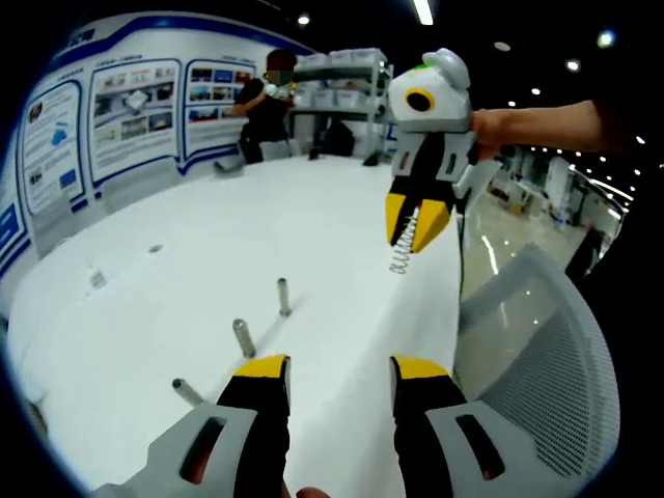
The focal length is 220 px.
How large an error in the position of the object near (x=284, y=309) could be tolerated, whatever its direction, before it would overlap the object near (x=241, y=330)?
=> 6.5 cm
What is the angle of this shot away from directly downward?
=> 59 degrees
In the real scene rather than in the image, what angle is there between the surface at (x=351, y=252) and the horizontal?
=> 0 degrees
